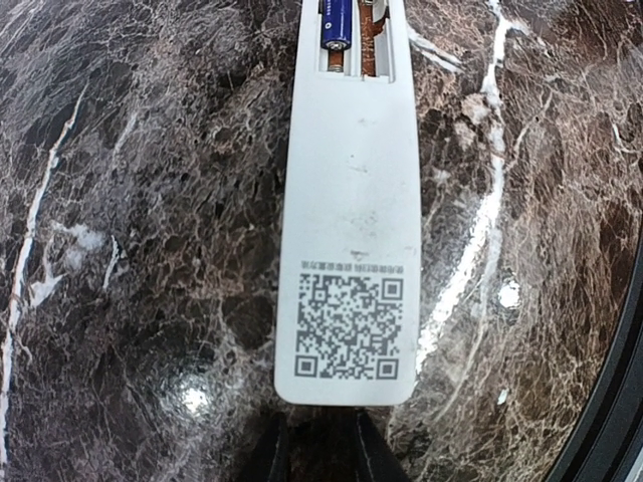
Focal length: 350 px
Q: How distant is the blue battery from the gripper fingertips in millimeters?
A: The fingertips are 120 millimetres from the blue battery.
Q: Say how the jaws should travel, in their own frame, to arrive at the QR sticker. Measure in millimeters.
A: The move is 6 millimetres to the right, 38 millimetres up and 4 millimetres forward.
